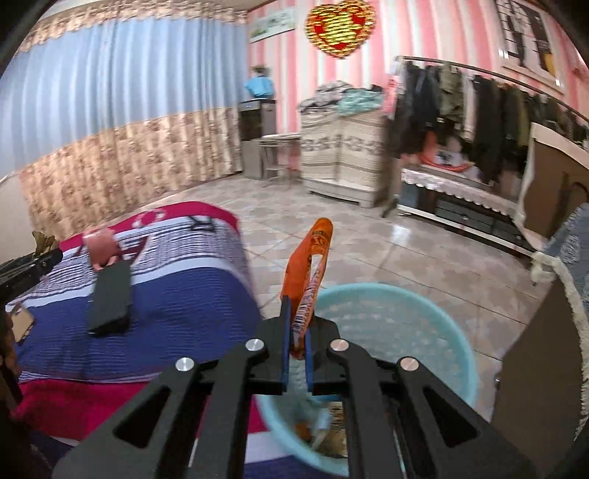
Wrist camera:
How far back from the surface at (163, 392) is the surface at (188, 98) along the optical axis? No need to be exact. That's about 2.0 m.
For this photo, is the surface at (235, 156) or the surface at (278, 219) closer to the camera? The closer one is the surface at (278, 219).
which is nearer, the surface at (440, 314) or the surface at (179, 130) The surface at (440, 314) is closest.
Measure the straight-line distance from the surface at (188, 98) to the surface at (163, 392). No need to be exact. I'd say 2.9 m.
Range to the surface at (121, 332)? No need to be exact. 0.2 m from the camera.
